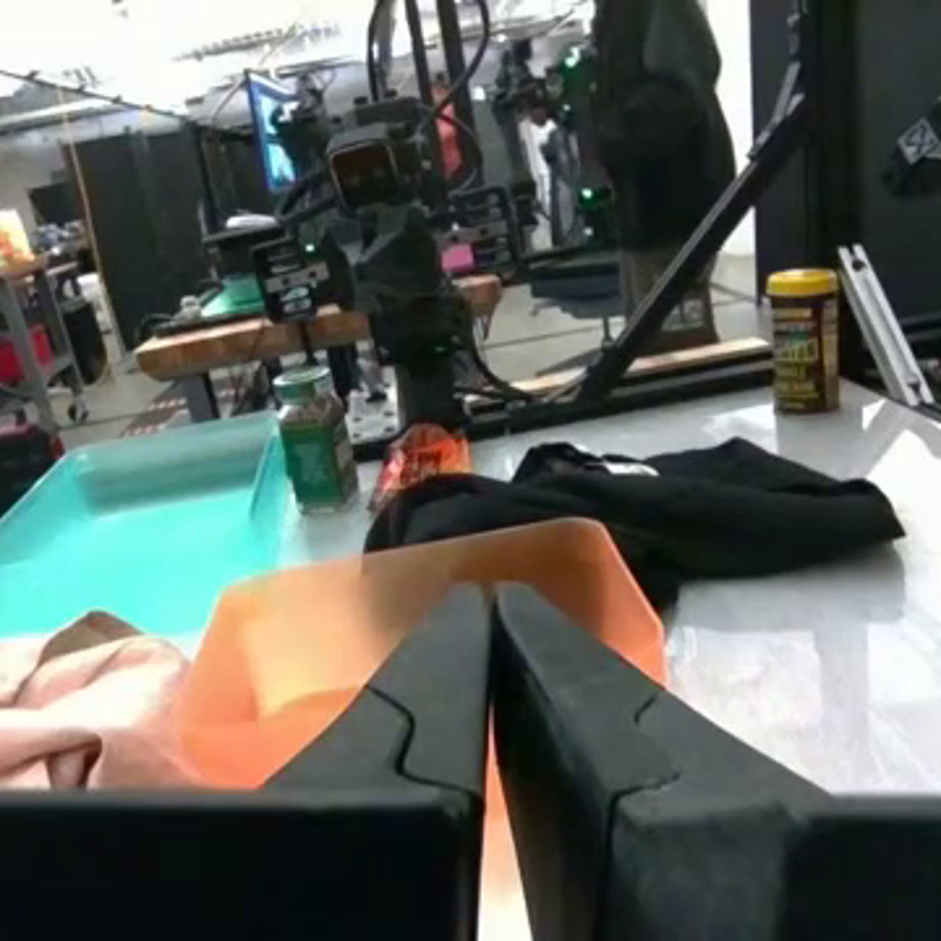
If the end effector should aim straight at the beige cloth at (24, 714), what in-plane move is needed, in meters?
=> left by 0.182 and down by 0.167
How far is the beige cloth at (24, 714) in front of your fingers, counting only the direction they point, in meters? Leave out the unit.
=> 0.213
